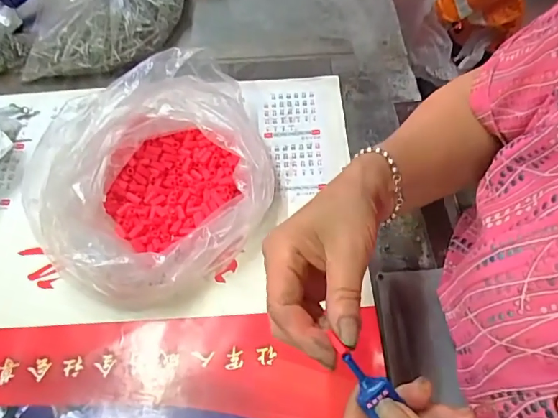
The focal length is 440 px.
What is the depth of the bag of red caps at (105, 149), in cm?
41.6
